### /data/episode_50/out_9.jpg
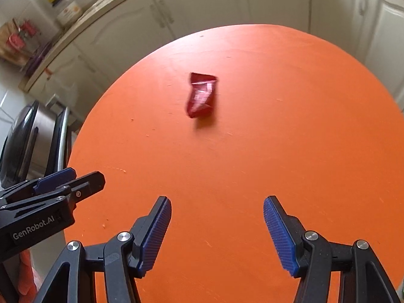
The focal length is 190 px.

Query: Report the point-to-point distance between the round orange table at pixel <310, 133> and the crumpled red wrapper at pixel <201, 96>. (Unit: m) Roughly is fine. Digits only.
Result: 0.13
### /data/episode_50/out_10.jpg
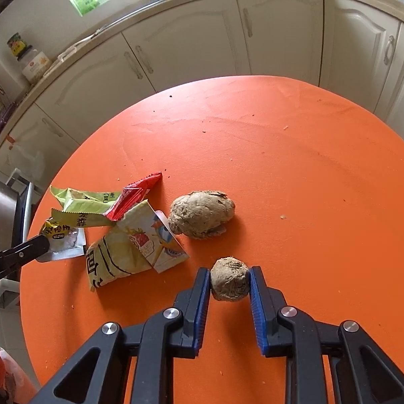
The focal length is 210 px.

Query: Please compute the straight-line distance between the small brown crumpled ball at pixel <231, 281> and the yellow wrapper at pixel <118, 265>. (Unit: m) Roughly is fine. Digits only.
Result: 0.09
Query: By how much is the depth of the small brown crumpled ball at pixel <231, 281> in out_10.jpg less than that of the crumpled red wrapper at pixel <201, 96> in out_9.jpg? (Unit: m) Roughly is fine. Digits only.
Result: 0.12
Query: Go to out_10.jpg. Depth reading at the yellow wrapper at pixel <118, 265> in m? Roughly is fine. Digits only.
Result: 0.14
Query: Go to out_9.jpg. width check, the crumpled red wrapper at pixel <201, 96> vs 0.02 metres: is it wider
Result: Yes.
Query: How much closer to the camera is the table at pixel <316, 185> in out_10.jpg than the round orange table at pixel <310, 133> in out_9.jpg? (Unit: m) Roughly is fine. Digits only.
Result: 0.03
